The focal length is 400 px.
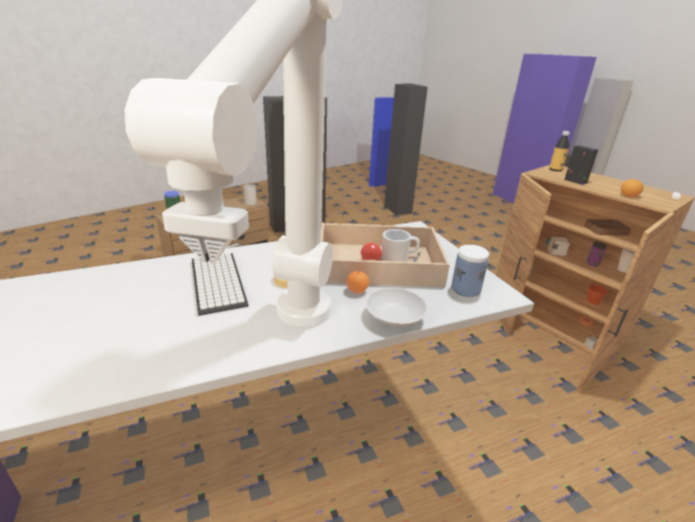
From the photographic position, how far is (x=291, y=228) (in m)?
0.910

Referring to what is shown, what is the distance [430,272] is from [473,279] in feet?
0.388

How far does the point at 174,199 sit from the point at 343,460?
1.706m

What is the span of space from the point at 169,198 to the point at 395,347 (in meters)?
1.542

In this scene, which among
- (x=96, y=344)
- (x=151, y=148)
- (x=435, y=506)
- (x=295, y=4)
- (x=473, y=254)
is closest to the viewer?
(x=151, y=148)

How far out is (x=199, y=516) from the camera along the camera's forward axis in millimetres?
1314

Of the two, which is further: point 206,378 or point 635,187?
point 635,187

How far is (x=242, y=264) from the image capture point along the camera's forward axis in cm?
125.7

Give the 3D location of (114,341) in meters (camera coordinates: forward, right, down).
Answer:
(0.922, -0.544, 0.188)

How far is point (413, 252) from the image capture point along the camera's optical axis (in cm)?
136.7

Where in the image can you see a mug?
(397, 248)

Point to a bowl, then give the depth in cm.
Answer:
(396, 306), 108.5 cm

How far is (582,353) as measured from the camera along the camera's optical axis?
2.111 metres

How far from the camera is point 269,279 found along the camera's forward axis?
1.188 metres

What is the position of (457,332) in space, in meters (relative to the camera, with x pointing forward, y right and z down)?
(2.212, 0.596, 0.387)

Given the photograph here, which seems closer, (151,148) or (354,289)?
(151,148)

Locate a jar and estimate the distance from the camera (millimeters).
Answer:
(470,271), 1104 millimeters

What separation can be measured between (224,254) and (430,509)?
1.096 m

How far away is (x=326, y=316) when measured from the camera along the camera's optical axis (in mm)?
1019

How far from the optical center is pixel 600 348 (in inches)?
69.23

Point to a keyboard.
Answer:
(218,286)
